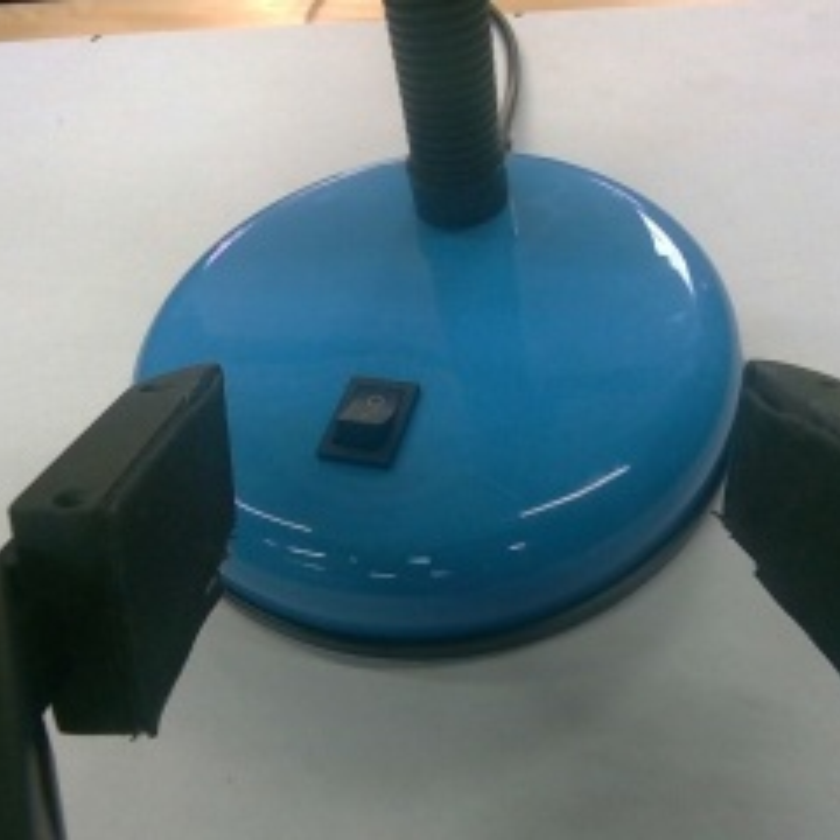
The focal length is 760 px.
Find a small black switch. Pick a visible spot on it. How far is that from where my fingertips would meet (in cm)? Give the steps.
Where the fingertips would meet: pixel (485, 463), depth: about 11.2 cm
Small black switch: pixel (372, 414), depth: about 15.0 cm
Forward = object depth - fingertip depth = 15.0 - 11.2 = 3.8 cm
Right of the fingertips: about -1.9 cm
Down from the fingertips: about -0.7 cm
Straight-line distance = sqrt(forward^2 + right^2 + down^2) = sqrt(3.8^2 + (-1.9)^2 + (-0.7)^2) = 4.3 cm
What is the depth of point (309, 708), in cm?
14.5
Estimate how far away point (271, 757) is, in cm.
14.0
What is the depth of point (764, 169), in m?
0.230
